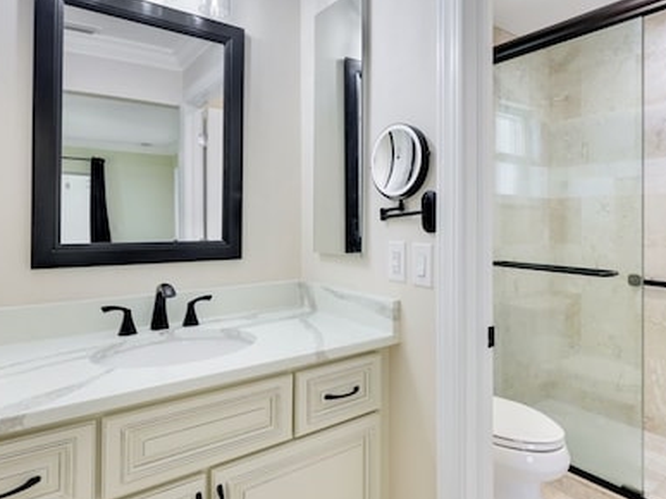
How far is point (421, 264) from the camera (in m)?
1.340
